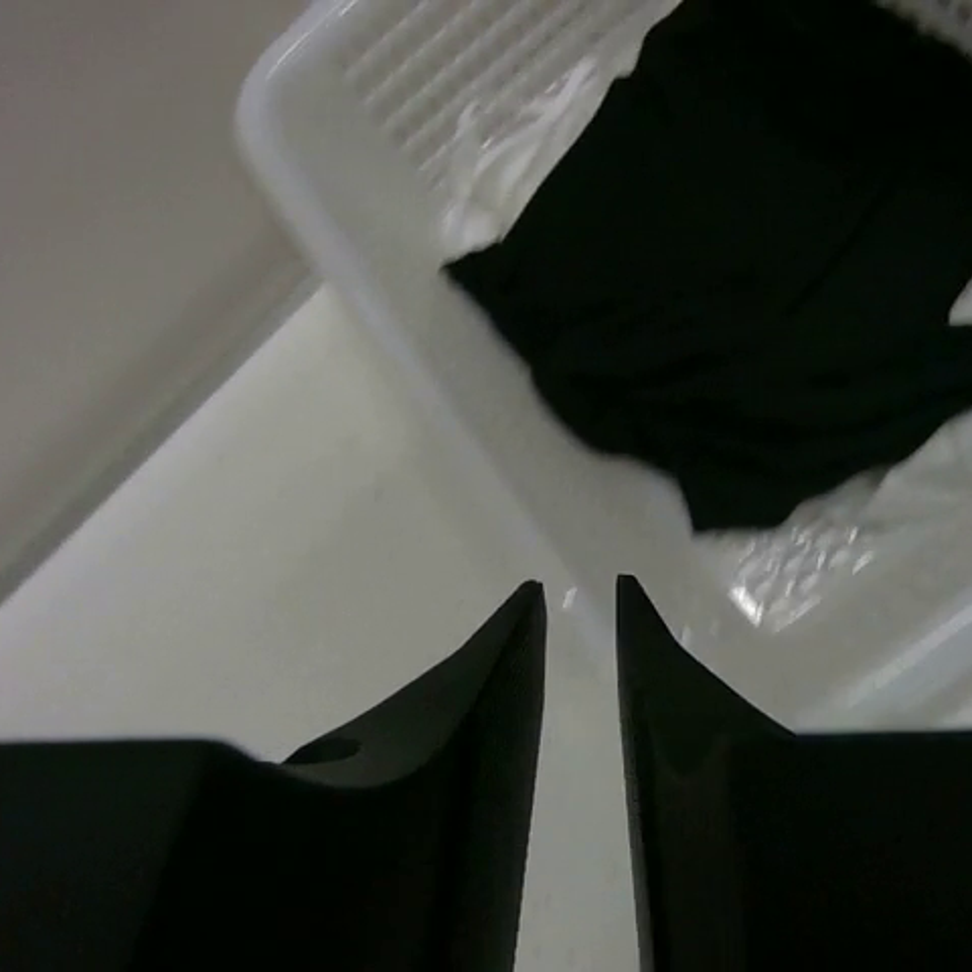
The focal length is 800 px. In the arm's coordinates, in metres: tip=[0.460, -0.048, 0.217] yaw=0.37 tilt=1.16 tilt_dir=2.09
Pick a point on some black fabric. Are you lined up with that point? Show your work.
Black fabric: at (725, 288)
Where the gripper would land if lowered straight down: (746, 657)
Error right in the image ≈ 0.006 m, after correcting for the viewing angle (in raw pixels, the point is left of the landing spot)
Error up in the image ≈ 0.147 m
Image right, in the arm's axes = (cos(yaw), sin(yaw)) = (cos(0.37), sin(0.37)) = (0.932, 0.362)
Image up, in the arm's axes = (-sin(yaw), cos(yaw)) = (-0.362, 0.932)
Move = error right * image right + error up * image up = 0.006 * (0.932, 0.362) + 0.147 * (-0.362, 0.932) = (-0.048, 0.139) m
New position = tip + move = (0.460, -0.048) + (-0.048, 0.139) = (0.412, 0.091) m
Length of the move = sqrt((-0.048)^2 + 0.139^2) = 0.147 m
Lined up (within 0.02 m)? 0.147 >= 0.02, so no
